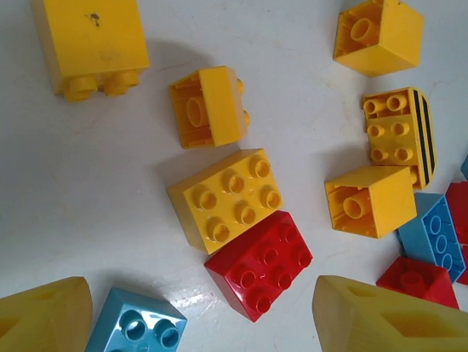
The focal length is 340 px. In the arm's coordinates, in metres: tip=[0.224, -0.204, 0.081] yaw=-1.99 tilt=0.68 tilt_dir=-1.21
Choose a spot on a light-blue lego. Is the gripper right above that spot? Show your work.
Light-blue lego: at (136, 336)
Going straight down, the gripper lands at: (129, 248)
Offset right in the image ≈ -0.004 m
Offset up in the image ≈ -0.031 m
Image right, in the arm's axes = (cos(yaw), sin(yaw)) = (cos(-1.99), sin(-1.99)) = (-0.407, -0.913)
Image up, in the arm's axes = (-sin(yaw), cos(yaw)) = (0.913, -0.407)
Move = offset right · image right + offset up · image up = -0.004 · (-0.407, -0.913) + (-0.031) · (0.913, -0.407) = (-0.027, 0.016) m
New position = tip + move = (0.224, -0.204) + (-0.027, 0.016) = (0.197, -0.188) m
Distance to move = √((-0.027)² + 0.016²) = 0.031 m
Lined up (within 0.02 m)? 0.031 ≥ 0.02, so no
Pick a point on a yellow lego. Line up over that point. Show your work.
Yellow lego: at (225, 197)
Going straight down, the gripper lands at: (129, 248)
Offset right in the image ≈ 0.039 m
Offset up in the image ≈ 0.023 m
Image right, in the arm's axes = (cos(yaw), sin(yaw)) = (cos(-1.99), sin(-1.99)) = (-0.407, -0.913)
Image up, in the arm's axes = (-sin(yaw), cos(yaw)) = (0.913, -0.407)
Move = offset right · image right + offset up · image up = 0.039 · (-0.407, -0.913) + 0.023 · (0.913, -0.407) = (0.005, -0.045) m
New position = tip + move = (0.224, -0.204) + (0.005, -0.045) = (0.229, -0.249) m
Distance to move = √(0.005² + (-0.045)²) = 0.045 m
Already lined up (within 0.02 m)? 0.045 ≥ 0.02, so no
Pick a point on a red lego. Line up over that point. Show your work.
Red lego: at (259, 263)
Going straight down, the gripper lands at: (129, 248)
Offset right in the image ≈ 0.059 m
Offset up in the image ≈ -0.011 m
Image right, in the arm's axes = (cos(yaw), sin(yaw)) = (cos(-1.99), sin(-1.99)) = (-0.407, -0.913)
Image up, in the arm's axes = (-sin(yaw), cos(yaw)) = (0.913, -0.407)
Move = offset right · image right + offset up · image up = 0.059 · (-0.407, -0.913) + (-0.011) · (0.913, -0.407) = (-0.034, -0.049) m
New position = tip + move = (0.224, -0.204) + (-0.034, -0.049) = (0.190, -0.253) m
Distance to move = √((-0.034)² + (-0.049)²) = 0.060 m
Already lined up (within 0.02 m)? 0.060 ≥ 0.02, so no
